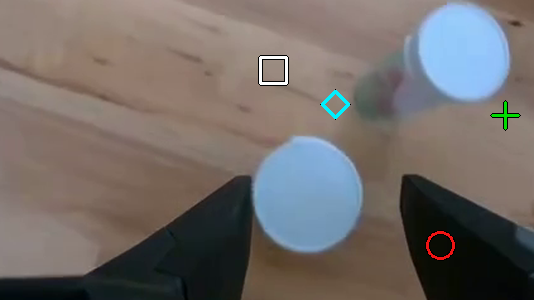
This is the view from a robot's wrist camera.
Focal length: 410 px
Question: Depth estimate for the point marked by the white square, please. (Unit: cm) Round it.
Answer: ~16 cm.

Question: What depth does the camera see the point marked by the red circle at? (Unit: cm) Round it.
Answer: ~8 cm.

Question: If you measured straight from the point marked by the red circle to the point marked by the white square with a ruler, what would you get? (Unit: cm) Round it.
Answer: ~10 cm.

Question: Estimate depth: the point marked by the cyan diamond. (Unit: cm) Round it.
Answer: ~16 cm.

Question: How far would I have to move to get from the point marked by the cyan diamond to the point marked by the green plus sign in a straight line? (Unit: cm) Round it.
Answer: ~8 cm.

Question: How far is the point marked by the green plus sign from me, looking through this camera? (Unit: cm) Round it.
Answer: ~17 cm.

